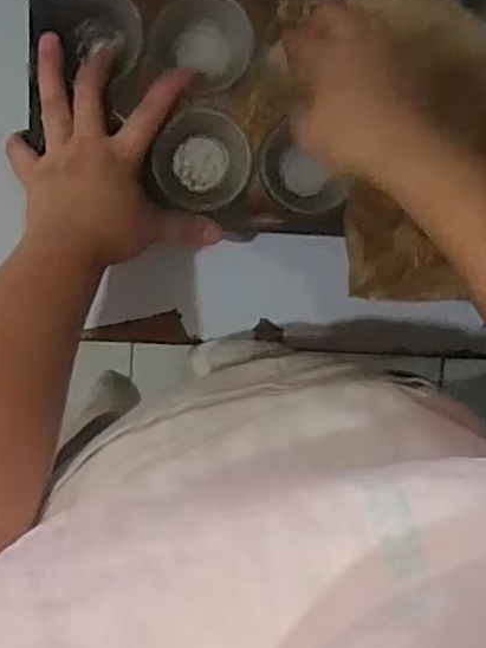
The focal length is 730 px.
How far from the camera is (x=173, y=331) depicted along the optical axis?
0.635 meters

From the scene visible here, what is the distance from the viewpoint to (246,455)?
11.77 inches

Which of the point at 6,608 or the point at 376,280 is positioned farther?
the point at 376,280

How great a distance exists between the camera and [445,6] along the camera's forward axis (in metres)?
0.519

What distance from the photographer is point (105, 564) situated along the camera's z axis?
8.19 inches

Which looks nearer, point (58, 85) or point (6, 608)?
point (6, 608)

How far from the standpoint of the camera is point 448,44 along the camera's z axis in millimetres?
530

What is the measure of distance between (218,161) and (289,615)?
1.416 feet

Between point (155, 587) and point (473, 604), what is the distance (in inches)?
3.31

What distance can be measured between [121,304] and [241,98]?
0.643 feet

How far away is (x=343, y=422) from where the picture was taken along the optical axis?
0.324 metres

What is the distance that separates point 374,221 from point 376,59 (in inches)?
4.39

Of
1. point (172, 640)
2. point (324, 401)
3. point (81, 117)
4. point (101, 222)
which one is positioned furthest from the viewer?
point (81, 117)

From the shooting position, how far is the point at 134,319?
627 millimetres

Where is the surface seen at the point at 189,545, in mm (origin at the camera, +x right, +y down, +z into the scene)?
(-16, 66, 211)

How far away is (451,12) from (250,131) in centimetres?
16.0

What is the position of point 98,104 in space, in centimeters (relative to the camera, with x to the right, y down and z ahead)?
(-10.2, -15.4, 51.6)

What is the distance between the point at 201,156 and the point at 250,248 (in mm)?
111

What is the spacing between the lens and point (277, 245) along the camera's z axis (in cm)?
65.5

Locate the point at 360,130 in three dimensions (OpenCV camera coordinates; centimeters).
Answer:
(7.8, -12.9, 49.5)

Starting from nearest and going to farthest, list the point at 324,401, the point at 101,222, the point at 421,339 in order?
the point at 324,401 < the point at 101,222 < the point at 421,339

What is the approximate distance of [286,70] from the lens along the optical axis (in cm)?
54.7

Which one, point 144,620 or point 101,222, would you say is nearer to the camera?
point 144,620
